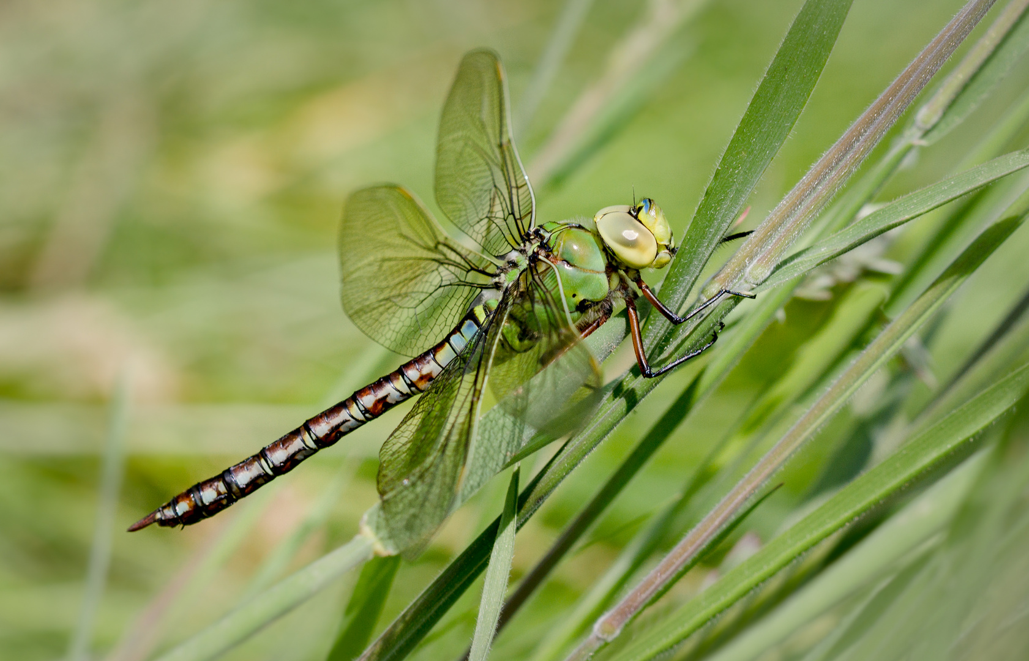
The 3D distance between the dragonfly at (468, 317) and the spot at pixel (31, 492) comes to 3.4 inches.
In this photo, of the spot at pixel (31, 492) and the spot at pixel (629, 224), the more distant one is the spot at pixel (31, 492).
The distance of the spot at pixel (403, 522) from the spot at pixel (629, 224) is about 1.6 inches.
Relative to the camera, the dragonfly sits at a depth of 3.6 inches.
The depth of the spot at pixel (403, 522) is 2.3 inches.
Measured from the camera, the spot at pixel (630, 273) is 3.3 inches away.
